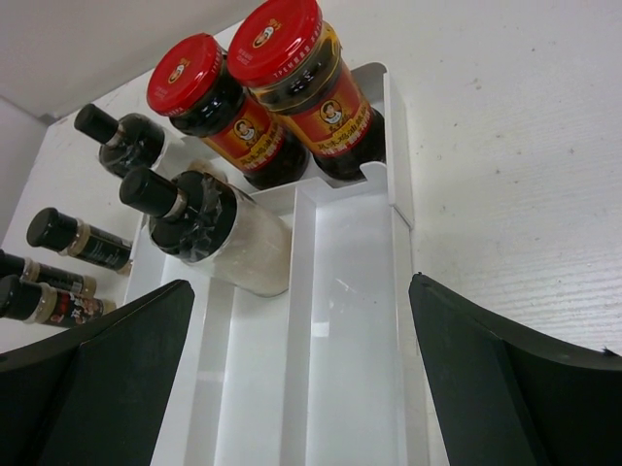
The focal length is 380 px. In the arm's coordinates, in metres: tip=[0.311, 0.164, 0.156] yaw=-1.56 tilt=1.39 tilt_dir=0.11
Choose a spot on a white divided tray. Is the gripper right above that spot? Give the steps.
White divided tray: pixel (305, 376)
Where the gripper would land: (389, 336)
Gap right in the image ~ -0.075 m
Gap up in the image ~ -0.012 m
Image right, in the arm's axes = (cos(yaw), sin(yaw)) = (cos(-1.56), sin(-1.56)) = (0.011, -1.000)
Image up, in the arm's axes = (-sin(yaw), cos(yaw)) = (1.000, 0.011)
Move = gap right * image right + gap up * image up = -0.075 * (0.011, -1.000) + (-0.012) * (1.000, 0.011) = (-0.013, 0.075) m
New position = tip + move = (0.311, 0.164) + (-0.013, 0.075) = (0.298, 0.239) m
Distance to move = sqrt((-0.013)**2 + 0.075**2) = 0.076 m
Lined up (within 0.02 m)? 0.076 >= 0.02, so no
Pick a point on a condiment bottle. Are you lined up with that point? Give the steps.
Condiment bottle: pixel (206, 223)
Where the gripper would land: (389, 336)
Gap right in the image ~ -0.081 m
Gap up in the image ~ 0.065 m
Image right, in the arm's axes = (cos(yaw), sin(yaw)) = (cos(-1.56), sin(-1.56)) = (0.011, -1.000)
Image up, in the arm's axes = (-sin(yaw), cos(yaw)) = (1.000, 0.011)
Move = gap right * image right + gap up * image up = -0.081 * (0.011, -1.000) + 0.065 * (1.000, 0.011) = (0.064, 0.082) m
New position = tip + move = (0.311, 0.164) + (0.064, 0.082) = (0.375, 0.246) m
Distance to move = sqrt(0.064**2 + 0.082**2) = 0.104 m
Lined up (within 0.02 m)? 0.104 >= 0.02, so no
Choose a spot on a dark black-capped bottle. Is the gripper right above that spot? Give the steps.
Dark black-capped bottle: pixel (31, 303)
Where the gripper would land: (389, 336)
Gap right in the image ~ -0.322 m
Gap up in the image ~ 0.062 m
Image right, in the arm's axes = (cos(yaw), sin(yaw)) = (cos(-1.56), sin(-1.56)) = (0.011, -1.000)
Image up, in the arm's axes = (-sin(yaw), cos(yaw)) = (1.000, 0.011)
Move = gap right * image right + gap up * image up = -0.322 * (0.011, -1.000) + 0.062 * (1.000, 0.011) = (0.058, 0.323) m
New position = tip + move = (0.311, 0.164) + (0.058, 0.323) = (0.369, 0.487) m
Distance to move = sqrt(0.058**2 + 0.323**2) = 0.328 m
Lined up (within 0.02 m)? 0.328 >= 0.02, so no
